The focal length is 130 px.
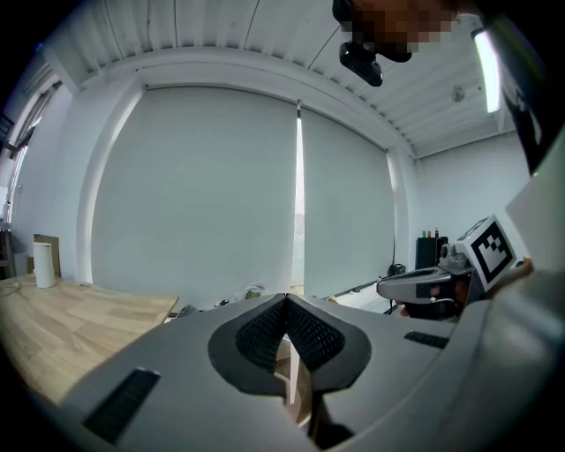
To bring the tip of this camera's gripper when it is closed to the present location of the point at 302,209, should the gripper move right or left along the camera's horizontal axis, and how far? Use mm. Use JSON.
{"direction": "right", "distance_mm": 144}

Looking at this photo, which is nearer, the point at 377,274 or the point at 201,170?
the point at 201,170

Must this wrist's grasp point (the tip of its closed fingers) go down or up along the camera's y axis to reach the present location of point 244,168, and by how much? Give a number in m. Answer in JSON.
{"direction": "up", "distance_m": 0.534}

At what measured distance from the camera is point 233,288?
93.3 cm

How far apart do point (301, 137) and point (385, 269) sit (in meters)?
2.08

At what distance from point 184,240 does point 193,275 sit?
262 mm

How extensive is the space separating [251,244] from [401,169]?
8.171 ft

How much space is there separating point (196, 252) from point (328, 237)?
3.681 ft

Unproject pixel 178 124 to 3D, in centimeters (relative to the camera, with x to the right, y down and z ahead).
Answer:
(-89.4, -87.1, 78.0)

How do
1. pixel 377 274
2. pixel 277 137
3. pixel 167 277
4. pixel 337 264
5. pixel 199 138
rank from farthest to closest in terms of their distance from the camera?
pixel 377 274
pixel 337 264
pixel 277 137
pixel 199 138
pixel 167 277

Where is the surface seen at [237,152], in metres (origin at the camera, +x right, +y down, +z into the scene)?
(-0.384, -0.621, 0.977)

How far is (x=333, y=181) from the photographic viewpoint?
129.5 cm

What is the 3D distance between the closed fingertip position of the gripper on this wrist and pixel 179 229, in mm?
1017

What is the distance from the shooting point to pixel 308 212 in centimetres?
116.0

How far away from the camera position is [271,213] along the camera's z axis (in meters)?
1.07

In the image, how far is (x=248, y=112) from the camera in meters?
1.02

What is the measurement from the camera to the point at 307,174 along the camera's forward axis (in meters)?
1.18

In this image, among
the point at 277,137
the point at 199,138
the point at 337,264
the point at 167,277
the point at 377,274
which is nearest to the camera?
the point at 167,277

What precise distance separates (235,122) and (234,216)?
86.3 centimetres

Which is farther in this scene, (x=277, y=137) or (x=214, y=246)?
(x=277, y=137)

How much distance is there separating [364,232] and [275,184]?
1165 mm

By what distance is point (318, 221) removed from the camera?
1.20 m

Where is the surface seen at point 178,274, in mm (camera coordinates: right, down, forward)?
(-754, 336, 777)

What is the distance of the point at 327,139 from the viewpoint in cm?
130.7

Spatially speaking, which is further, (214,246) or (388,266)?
(388,266)

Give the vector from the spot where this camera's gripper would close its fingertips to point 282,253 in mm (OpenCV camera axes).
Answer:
(-31, 163, 991)

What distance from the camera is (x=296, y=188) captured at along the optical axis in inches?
46.08
